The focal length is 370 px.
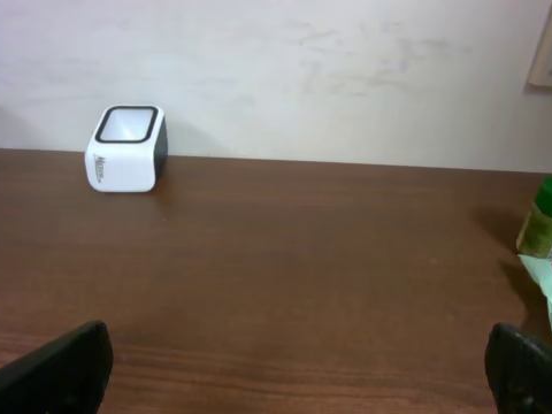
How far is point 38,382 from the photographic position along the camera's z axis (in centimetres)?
7.2

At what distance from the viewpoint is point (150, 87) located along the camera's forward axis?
594 mm

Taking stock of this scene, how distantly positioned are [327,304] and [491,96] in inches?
17.02

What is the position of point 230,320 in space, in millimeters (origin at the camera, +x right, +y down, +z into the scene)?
(-39, 98, 324)

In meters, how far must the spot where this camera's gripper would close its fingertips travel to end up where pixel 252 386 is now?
0.20

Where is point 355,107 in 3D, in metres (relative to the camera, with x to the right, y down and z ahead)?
(0.126, -0.156, 0.578)

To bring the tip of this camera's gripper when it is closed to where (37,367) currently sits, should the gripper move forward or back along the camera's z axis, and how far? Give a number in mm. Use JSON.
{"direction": "back", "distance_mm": 22}

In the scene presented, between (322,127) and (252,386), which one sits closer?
(252,386)

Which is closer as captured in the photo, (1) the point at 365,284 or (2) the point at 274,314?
(2) the point at 274,314

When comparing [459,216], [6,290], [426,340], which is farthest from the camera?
[459,216]

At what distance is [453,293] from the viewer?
0.35 meters

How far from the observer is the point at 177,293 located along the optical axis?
353 mm

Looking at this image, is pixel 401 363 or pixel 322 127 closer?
pixel 401 363

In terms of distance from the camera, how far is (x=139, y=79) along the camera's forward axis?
58.8 cm

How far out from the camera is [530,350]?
7.4cm

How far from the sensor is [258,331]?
312 mm

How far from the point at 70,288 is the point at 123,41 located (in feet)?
1.25

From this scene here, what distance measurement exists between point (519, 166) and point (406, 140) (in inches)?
7.71

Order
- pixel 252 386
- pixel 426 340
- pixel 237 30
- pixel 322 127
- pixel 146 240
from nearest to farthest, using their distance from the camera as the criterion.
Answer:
pixel 252 386, pixel 426 340, pixel 146 240, pixel 237 30, pixel 322 127

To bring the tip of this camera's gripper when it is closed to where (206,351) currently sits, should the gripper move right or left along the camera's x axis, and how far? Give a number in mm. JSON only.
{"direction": "left", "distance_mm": 59}

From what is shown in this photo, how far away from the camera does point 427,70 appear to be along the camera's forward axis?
540 mm

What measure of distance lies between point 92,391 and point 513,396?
0.318 ft

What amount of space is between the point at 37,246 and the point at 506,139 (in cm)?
66.6

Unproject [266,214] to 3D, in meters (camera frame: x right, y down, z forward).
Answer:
(-0.012, 0.010, 0.477)

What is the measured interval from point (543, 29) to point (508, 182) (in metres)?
0.22

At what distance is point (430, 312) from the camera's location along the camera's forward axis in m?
0.33

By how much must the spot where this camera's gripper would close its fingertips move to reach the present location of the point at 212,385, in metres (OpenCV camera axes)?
(-0.050, 0.094, 0.175)
